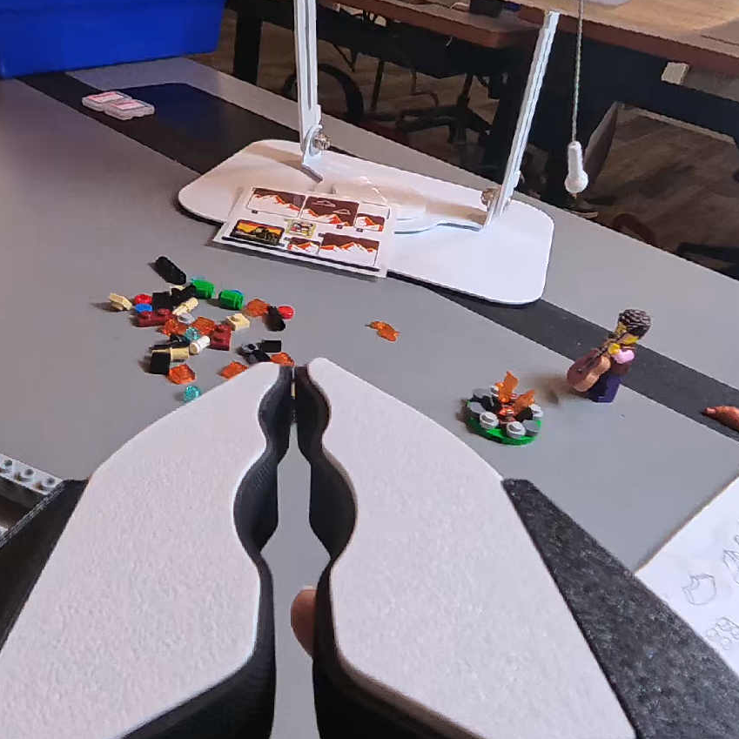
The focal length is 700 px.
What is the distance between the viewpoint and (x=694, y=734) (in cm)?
6.6

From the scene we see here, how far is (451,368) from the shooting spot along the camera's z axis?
0.34 meters

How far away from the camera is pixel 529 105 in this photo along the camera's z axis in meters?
0.41

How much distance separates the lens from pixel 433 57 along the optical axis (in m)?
1.79

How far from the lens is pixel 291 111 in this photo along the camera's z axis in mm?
635

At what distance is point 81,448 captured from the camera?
0.24 meters
